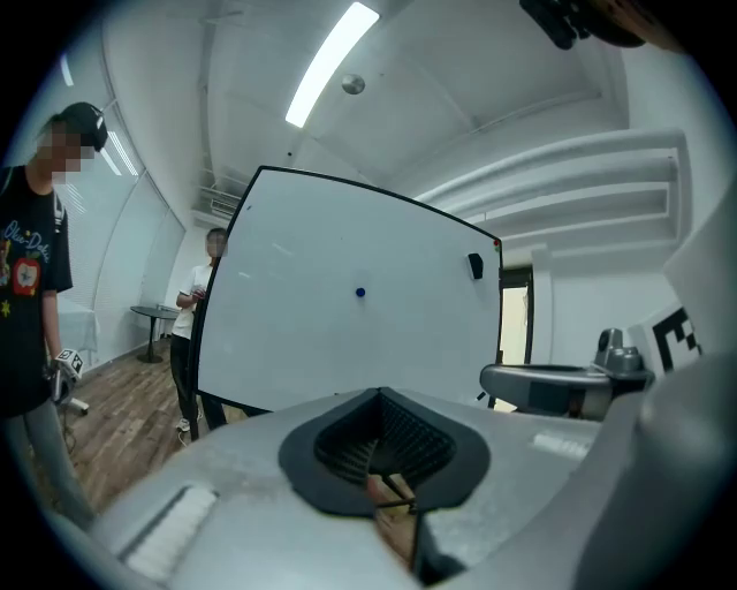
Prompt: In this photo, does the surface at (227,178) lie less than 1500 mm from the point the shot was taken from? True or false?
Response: false

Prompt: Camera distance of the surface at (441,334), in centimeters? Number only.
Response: 63.5

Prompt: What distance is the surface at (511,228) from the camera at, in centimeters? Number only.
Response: 94.1

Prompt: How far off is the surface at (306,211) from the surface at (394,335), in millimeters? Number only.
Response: 548

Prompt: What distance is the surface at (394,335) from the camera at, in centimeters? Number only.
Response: 59.1

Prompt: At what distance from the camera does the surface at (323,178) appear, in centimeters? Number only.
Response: 60.9

